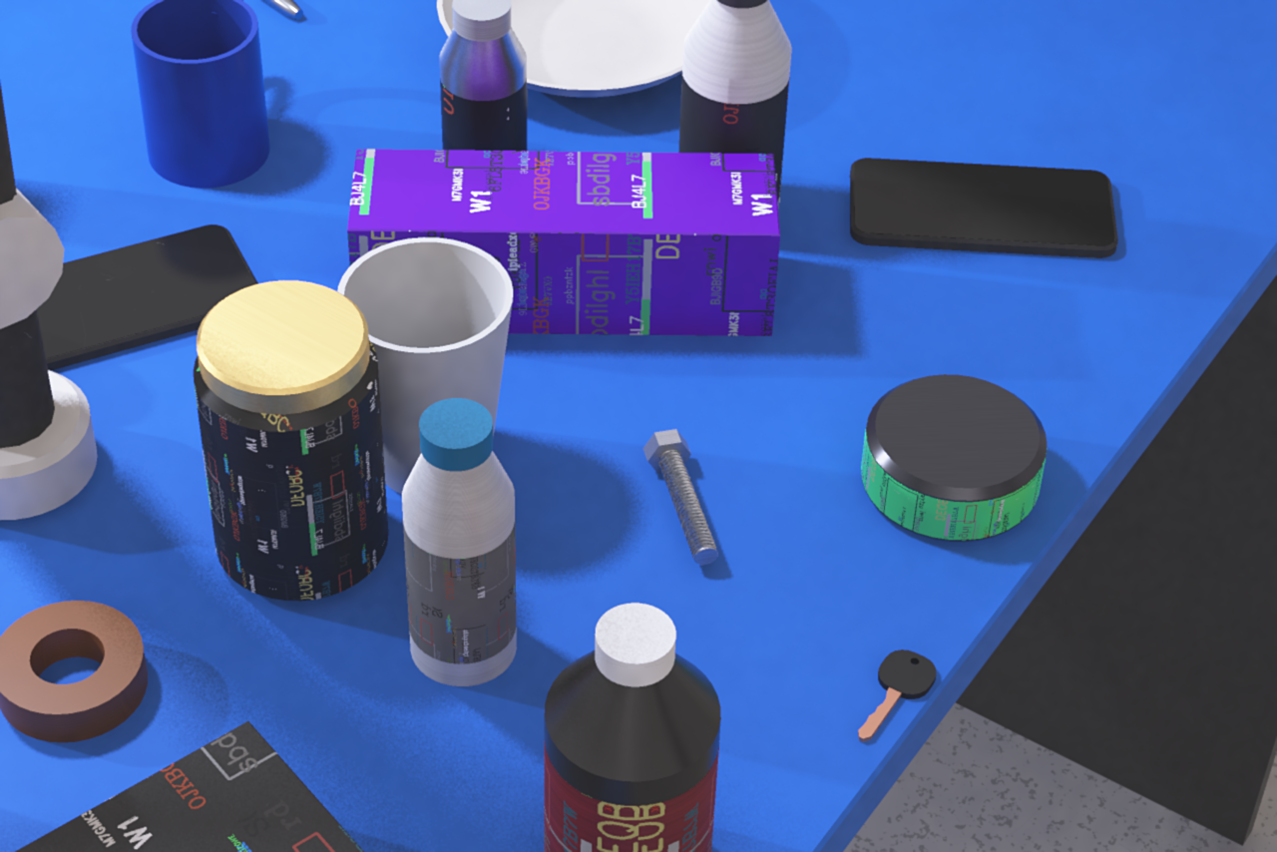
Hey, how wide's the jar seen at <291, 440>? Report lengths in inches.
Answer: 3.0 inches.
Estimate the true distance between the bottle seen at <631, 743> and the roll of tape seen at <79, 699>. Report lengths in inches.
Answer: 10.6 inches.
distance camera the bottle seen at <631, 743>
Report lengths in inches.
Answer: 37.5 inches.
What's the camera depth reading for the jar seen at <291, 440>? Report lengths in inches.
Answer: 42.4 inches.
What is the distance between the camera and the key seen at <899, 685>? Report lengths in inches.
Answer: 44.2 inches.
